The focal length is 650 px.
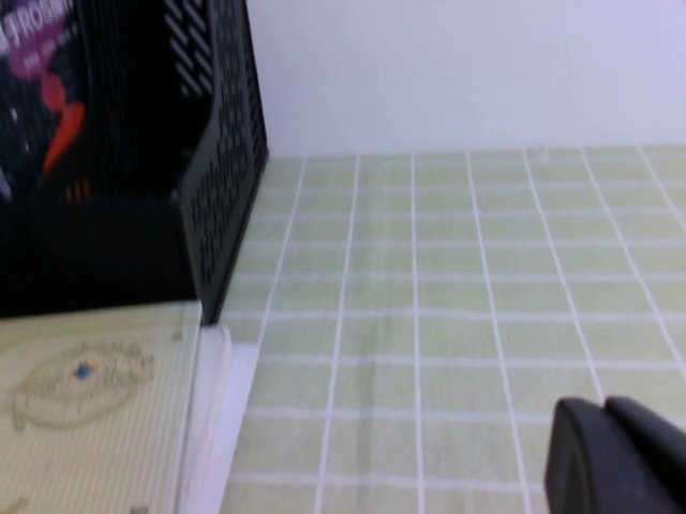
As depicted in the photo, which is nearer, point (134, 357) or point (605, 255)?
point (134, 357)

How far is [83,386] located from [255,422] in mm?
92

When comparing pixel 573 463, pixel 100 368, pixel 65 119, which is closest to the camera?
pixel 573 463

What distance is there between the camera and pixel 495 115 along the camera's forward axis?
567 millimetres

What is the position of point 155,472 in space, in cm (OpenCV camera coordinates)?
(-7.2, 8.5, 26.5)

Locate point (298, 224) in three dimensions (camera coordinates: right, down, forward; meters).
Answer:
(-0.028, -0.032, 0.506)

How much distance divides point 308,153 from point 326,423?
0.32m

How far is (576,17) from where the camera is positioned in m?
0.52

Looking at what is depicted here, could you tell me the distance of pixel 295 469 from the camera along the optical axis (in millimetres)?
324

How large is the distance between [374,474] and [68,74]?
0.960 feet

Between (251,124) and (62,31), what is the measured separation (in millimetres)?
168

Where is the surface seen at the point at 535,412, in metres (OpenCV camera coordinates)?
(0.107, 0.079, 0.346)

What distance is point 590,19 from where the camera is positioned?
0.52 metres

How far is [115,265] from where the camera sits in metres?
0.35

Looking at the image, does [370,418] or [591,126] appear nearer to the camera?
[370,418]

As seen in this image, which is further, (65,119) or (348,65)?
(348,65)

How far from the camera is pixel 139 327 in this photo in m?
0.33

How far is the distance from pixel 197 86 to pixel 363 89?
140mm

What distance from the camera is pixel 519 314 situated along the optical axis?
408mm

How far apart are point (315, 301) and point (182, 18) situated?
24.7cm

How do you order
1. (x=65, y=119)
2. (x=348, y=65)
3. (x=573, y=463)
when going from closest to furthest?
(x=573, y=463)
(x=65, y=119)
(x=348, y=65)

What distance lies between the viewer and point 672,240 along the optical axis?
1.510ft

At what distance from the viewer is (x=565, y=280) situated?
432 millimetres
